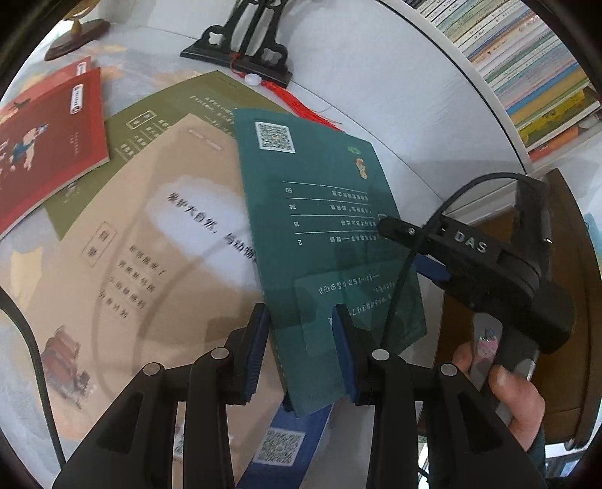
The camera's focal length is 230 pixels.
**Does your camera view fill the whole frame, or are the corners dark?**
The corners are dark, as the view has a rounded edge like a wide-angle lens.

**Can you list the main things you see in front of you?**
Books, a black stand, a red tassel, a hand, and a gripper

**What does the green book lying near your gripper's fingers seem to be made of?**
Paper or cardboard

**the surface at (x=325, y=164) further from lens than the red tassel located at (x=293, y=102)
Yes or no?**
No.

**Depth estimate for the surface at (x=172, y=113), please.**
About 151 millimetres.

